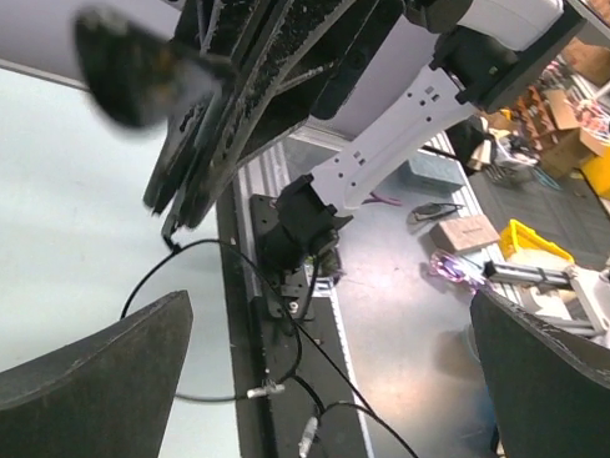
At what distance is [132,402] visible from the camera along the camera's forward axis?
0.353 feet

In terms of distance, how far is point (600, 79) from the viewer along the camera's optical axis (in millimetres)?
3595

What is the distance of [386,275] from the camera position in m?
0.79

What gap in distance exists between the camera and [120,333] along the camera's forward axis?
106 mm

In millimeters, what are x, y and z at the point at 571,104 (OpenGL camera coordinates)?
(1940, 907, -3410)

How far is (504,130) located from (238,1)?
331.0 centimetres

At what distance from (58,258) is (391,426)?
448 millimetres

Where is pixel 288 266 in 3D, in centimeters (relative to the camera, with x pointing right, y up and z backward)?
(-2.1, -5.1, -66.5)

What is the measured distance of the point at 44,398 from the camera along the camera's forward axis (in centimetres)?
7.6

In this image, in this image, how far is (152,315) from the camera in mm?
120

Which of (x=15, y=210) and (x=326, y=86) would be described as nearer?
(x=326, y=86)

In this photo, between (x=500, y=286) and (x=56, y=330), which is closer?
(x=56, y=330)

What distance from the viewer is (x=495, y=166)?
287.5 cm

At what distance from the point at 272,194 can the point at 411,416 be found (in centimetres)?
37.8

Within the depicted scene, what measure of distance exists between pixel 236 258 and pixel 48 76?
359 millimetres

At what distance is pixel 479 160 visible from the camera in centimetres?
244.8

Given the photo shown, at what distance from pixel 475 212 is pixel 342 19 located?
95.3cm

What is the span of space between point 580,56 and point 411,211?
11.325 feet

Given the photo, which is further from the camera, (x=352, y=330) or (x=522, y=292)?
(x=522, y=292)

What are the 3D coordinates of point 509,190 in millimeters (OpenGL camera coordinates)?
(1302, 246, -3023)

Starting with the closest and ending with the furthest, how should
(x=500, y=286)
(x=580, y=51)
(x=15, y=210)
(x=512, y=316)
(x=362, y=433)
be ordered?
(x=512, y=316) → (x=15, y=210) → (x=362, y=433) → (x=500, y=286) → (x=580, y=51)

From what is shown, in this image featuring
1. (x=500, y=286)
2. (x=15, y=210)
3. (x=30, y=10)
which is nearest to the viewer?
(x=15, y=210)

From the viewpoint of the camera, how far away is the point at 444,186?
1003 mm
